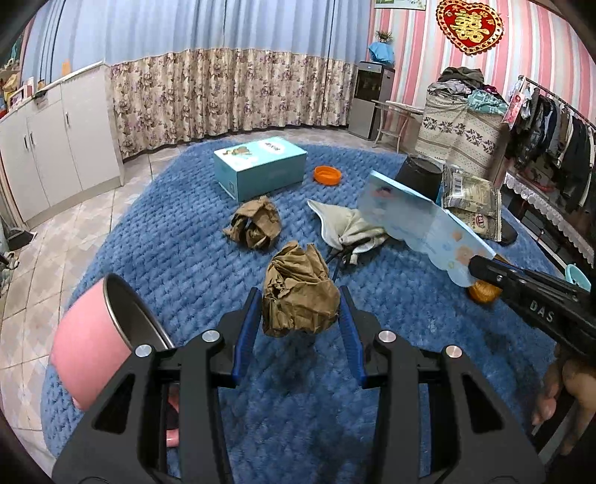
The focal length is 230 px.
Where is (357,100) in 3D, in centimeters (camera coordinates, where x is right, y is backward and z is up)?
(75.5, -248.8, 172.6)

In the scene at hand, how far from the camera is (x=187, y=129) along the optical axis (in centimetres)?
185.1

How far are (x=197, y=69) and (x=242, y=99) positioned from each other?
1.990 feet

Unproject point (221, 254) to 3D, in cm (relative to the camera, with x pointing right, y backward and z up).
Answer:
(-6.9, -20.3, -1.6)

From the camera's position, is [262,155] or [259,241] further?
[262,155]

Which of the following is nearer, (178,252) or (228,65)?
(178,252)

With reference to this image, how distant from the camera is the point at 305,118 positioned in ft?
8.436

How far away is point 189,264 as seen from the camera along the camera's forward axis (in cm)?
18.9

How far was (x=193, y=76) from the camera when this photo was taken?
5.099 ft

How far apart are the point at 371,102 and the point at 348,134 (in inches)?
20.71

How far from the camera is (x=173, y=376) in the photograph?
2.18 inches

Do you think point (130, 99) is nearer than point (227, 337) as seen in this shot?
No

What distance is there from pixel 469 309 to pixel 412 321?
2.91 inches

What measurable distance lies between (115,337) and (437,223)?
23.5 centimetres

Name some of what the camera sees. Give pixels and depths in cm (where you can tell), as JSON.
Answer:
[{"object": "crumpled brown paper ball", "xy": [298, 293], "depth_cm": 10.4}, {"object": "blue rug", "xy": [186, 260], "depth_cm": 19.1}, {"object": "orange lid", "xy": [327, 175], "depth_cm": 32.9}, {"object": "pink cup", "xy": [97, 342]}, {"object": "teal box", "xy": [260, 171], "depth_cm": 26.5}]

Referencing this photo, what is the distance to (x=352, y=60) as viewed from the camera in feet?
7.374

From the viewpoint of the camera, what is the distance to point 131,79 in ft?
4.035

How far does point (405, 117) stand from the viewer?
7.173 ft
